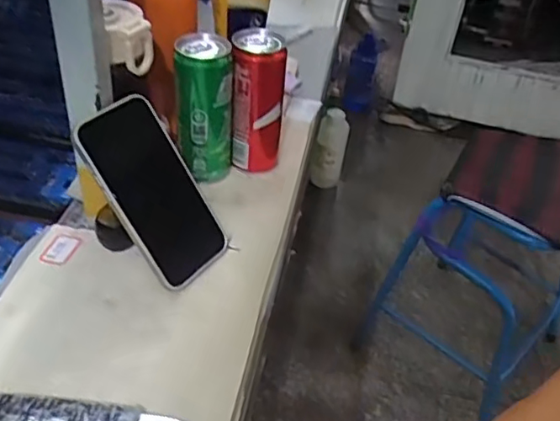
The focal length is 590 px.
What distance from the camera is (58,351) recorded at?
45.6 centimetres

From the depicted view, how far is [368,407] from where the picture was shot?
1287mm

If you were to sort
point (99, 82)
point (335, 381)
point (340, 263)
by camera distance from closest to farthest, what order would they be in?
1. point (99, 82)
2. point (335, 381)
3. point (340, 263)

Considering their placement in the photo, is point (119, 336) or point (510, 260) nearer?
point (119, 336)

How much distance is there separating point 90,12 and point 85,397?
28.5 cm

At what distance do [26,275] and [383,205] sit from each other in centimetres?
139.7

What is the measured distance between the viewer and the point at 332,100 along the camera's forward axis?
6.348ft

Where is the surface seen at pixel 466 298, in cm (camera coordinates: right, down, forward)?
(46.3, 21.8, 145.8)

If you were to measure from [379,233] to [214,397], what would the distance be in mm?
1333

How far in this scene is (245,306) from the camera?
1.668ft

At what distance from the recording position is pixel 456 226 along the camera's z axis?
1454 millimetres

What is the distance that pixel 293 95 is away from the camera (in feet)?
2.579

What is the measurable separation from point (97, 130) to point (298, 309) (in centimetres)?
98.4

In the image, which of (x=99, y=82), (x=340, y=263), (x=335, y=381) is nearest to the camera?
(x=99, y=82)

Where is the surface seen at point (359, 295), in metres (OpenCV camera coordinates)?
(0.213, 0.229, 1.572)

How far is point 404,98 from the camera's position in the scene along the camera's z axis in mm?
2046

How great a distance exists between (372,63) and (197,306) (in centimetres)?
179.5

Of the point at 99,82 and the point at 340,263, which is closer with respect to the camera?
the point at 99,82

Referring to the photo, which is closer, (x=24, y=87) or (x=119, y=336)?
(x=119, y=336)

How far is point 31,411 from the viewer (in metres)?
0.402

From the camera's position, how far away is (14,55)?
3.025 feet

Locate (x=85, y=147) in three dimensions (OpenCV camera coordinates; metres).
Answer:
(-0.156, -0.050, 0.469)

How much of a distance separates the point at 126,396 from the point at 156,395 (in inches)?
0.88
